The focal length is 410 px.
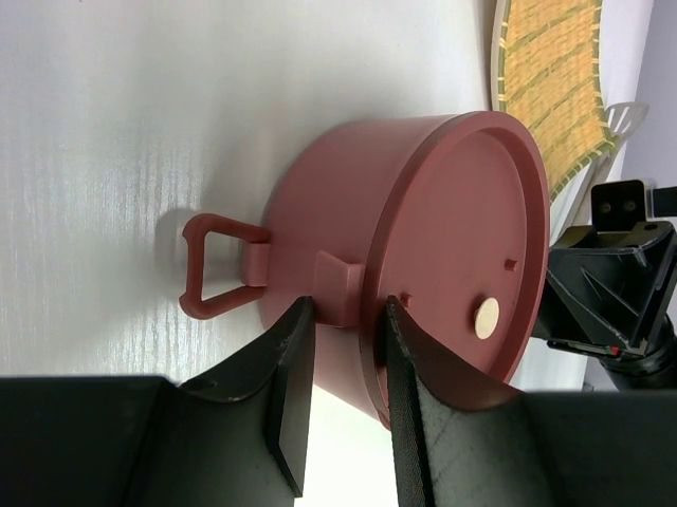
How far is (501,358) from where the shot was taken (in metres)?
0.223

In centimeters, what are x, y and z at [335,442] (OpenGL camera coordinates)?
(-0.5, -11.0, -24.0)

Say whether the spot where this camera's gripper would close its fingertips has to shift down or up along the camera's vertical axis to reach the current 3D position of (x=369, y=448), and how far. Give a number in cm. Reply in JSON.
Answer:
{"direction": "down", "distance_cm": 10.6}

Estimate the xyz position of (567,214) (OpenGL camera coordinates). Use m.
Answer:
(0.242, 0.043, -0.445)

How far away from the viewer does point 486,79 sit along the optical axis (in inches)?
11.21

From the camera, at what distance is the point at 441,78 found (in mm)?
249

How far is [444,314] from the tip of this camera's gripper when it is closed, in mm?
53

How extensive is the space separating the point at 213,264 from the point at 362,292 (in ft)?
0.223

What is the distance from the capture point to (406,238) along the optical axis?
15.0cm

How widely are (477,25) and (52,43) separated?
24.3 centimetres

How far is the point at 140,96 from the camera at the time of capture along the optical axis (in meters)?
0.136

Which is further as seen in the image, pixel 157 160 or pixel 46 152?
pixel 157 160

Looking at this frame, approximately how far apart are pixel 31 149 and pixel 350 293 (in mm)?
102

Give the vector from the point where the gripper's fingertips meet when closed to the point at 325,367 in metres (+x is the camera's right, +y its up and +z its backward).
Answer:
(-0.008, -0.022, -0.002)

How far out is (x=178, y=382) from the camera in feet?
0.535

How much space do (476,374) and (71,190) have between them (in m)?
0.127

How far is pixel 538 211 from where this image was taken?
0.700ft

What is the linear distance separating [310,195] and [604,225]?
289mm

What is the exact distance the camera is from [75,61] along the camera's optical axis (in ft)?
0.400

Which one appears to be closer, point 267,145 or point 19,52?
point 19,52

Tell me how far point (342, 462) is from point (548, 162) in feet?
1.015

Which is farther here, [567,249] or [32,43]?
[567,249]

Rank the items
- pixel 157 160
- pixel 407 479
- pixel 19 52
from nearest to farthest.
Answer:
1. pixel 407 479
2. pixel 19 52
3. pixel 157 160

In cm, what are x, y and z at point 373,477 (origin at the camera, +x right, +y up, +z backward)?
(2.0, -15.0, -27.5)

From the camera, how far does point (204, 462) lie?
0.047 metres

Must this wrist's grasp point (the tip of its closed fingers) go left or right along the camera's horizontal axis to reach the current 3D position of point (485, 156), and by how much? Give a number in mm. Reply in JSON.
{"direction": "right", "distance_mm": 60}

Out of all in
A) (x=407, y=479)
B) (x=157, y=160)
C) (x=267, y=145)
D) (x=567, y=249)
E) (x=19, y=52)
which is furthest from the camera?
(x=567, y=249)
